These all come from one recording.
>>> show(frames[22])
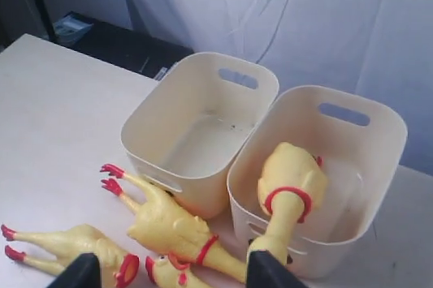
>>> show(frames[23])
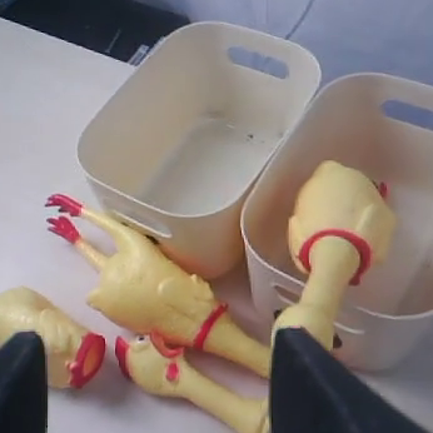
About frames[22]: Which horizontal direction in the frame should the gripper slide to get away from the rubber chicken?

Left

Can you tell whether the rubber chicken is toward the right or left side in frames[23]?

Right

